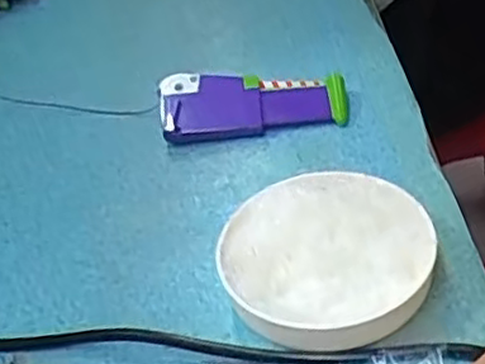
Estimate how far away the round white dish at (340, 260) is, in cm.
39.0
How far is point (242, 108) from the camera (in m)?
0.49
